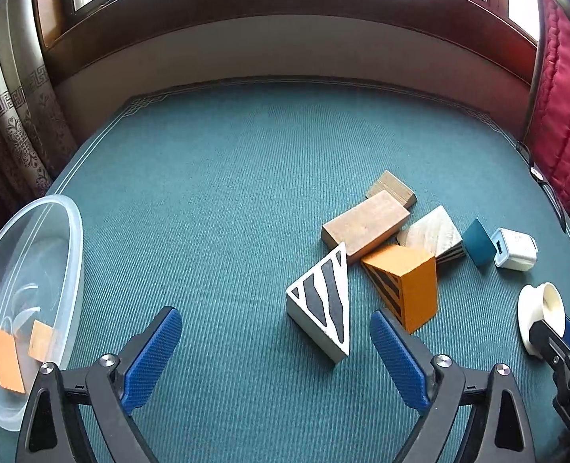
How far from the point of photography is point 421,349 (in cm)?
7.4

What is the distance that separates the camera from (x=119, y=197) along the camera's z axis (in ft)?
0.65

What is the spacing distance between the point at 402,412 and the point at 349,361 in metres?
0.05

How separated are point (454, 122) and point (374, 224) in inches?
11.67

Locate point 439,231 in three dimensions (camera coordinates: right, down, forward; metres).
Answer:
(0.102, -0.001, 0.138)

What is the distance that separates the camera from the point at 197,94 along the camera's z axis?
33.2 cm

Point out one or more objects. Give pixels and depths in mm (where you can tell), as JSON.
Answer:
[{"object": "tan wooden block", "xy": [365, 225], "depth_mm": 151}, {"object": "orange block", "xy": [405, 284], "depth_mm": 114}, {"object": "clear plastic bowl", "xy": [68, 225]}, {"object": "white striped wedge", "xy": [323, 304], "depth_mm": 106}]

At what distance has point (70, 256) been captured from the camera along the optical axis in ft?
0.38

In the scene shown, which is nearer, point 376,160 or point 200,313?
point 200,313

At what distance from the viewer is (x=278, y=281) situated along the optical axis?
0.14 m

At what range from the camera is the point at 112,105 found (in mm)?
380

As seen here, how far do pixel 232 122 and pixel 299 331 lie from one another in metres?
0.24

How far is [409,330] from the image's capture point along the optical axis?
119 millimetres

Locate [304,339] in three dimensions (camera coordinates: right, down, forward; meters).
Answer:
(0.011, 0.059, 0.123)

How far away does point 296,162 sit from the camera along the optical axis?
0.21 metres

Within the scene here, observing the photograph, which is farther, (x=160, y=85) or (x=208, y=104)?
(x=160, y=85)

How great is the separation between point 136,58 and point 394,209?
1.631 ft
